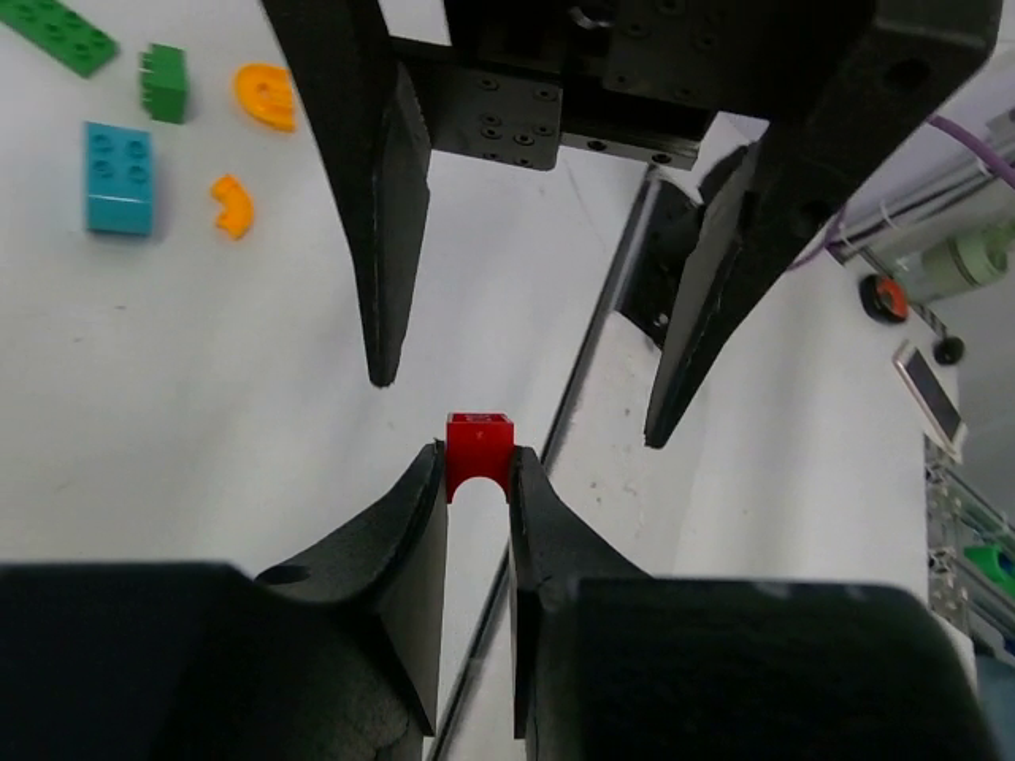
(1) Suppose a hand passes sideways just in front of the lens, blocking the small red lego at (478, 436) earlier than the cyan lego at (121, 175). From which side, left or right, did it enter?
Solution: Right
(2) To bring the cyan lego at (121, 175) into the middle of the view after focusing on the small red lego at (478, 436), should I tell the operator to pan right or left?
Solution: Left
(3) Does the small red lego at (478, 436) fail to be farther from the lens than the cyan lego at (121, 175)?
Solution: Yes
